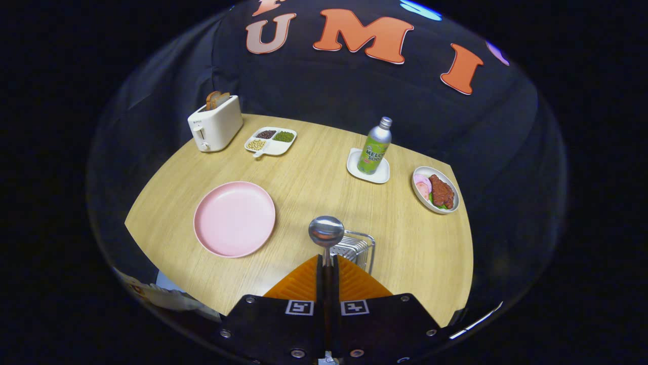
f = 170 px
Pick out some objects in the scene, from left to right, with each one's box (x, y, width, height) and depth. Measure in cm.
1. white toaster: [187, 95, 55, 57], 38.5 cm
2. pink plate: [193, 181, 82, 77], 32.6 cm
3. bread slice: [206, 91, 15, 20], 36.1 cm
4. white divided plate: [244, 127, 53, 28], 49.3 cm
5. white divided plate: [346, 148, 44, 36], 48.0 cm
6. green bottle: [357, 117, 35, 57], 37.7 cm
7. brown meat: [429, 174, 25, 35], 43.3 cm

